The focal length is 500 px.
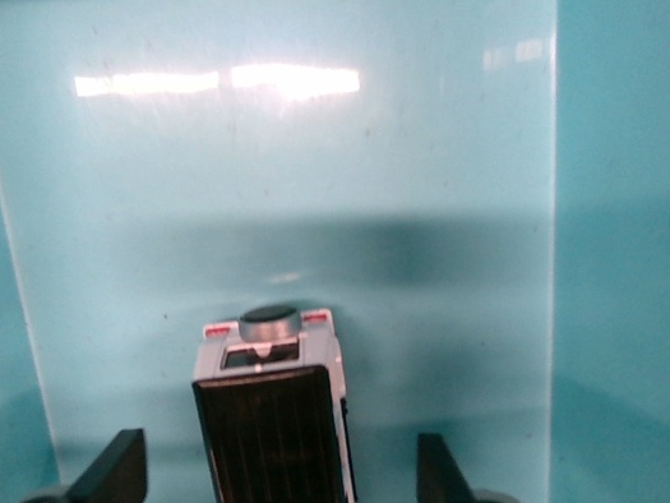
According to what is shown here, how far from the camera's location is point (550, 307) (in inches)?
8.32

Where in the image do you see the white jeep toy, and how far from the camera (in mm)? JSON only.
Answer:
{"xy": [275, 458], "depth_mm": 156}

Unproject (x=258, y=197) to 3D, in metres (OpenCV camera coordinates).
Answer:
(-0.030, -0.021, 0.196)

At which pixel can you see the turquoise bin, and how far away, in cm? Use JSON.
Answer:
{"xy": [622, 281], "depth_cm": 17.0}

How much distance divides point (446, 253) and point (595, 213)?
56 millimetres

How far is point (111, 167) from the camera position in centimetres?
19.1

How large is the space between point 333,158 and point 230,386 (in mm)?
95

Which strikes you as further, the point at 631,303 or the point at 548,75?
the point at 548,75

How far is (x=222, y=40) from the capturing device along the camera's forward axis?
185 millimetres

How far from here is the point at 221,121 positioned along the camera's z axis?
0.191 metres

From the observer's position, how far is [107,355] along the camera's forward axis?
0.204 m

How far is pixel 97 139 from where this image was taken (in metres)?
0.189

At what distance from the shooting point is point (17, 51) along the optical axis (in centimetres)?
18.2

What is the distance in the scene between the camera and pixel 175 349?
8.07 inches

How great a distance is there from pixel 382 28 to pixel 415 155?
0.159 feet

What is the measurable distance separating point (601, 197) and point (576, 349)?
2.44 inches

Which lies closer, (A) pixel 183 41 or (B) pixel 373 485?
(A) pixel 183 41

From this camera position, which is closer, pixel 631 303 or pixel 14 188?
pixel 631 303

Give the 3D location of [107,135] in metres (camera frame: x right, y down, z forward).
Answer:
(-0.088, -0.045, 0.189)
